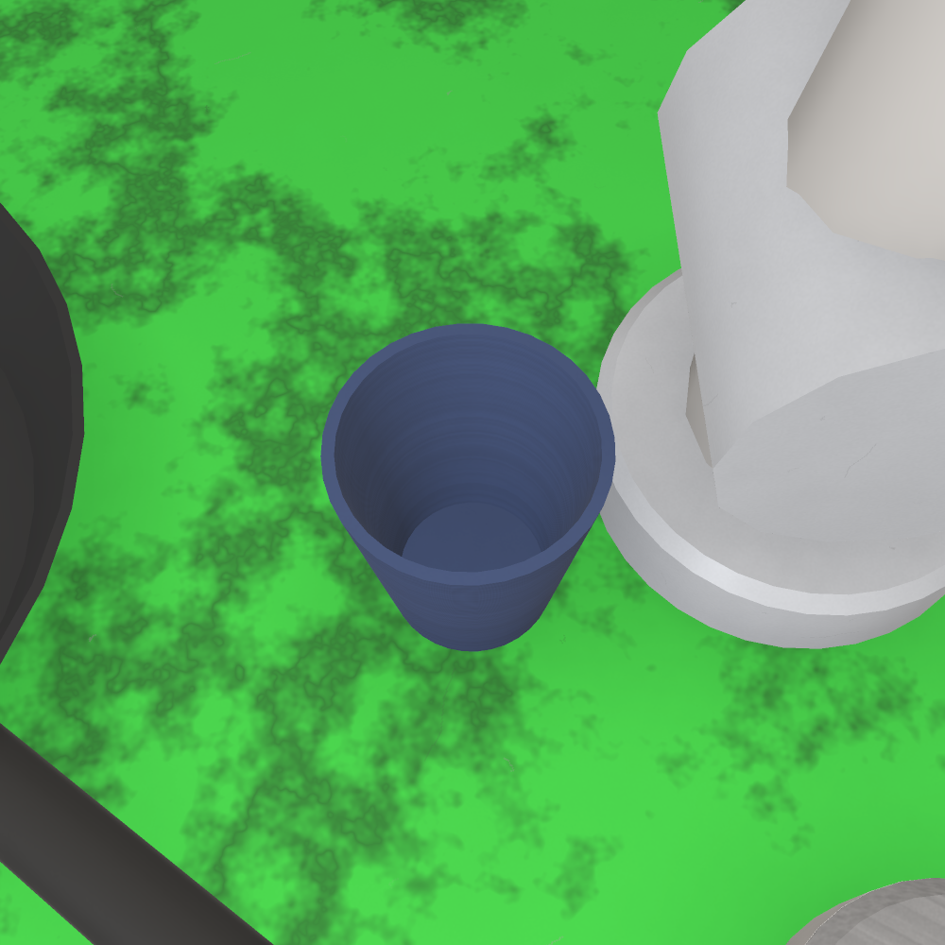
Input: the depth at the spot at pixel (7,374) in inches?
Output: 13.9 inches
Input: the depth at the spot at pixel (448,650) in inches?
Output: 12.6 inches
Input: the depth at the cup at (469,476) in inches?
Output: 12.7 inches
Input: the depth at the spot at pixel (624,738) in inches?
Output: 12.1 inches
